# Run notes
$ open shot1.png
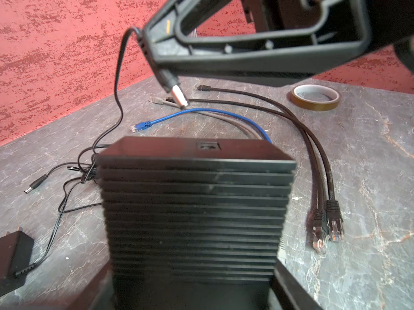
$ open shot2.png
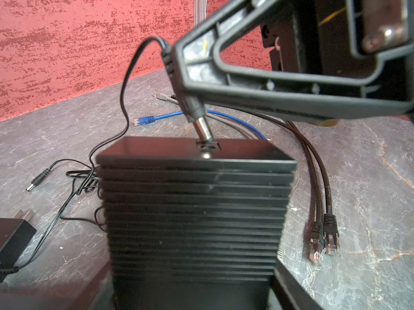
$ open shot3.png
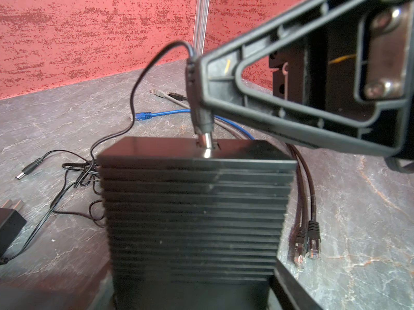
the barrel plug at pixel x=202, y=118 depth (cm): 6.4
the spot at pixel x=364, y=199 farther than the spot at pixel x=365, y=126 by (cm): 23.5
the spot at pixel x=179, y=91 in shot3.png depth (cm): 47.1
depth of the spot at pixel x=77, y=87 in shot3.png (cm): 39.5
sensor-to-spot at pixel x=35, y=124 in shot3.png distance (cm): 28.6
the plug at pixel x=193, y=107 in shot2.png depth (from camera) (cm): 6.4
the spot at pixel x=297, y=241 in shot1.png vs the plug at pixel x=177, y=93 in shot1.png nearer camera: plug at pixel x=177, y=93 in shot1.png
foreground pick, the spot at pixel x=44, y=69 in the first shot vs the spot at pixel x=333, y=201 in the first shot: spot at pixel x=333, y=201 in the first shot
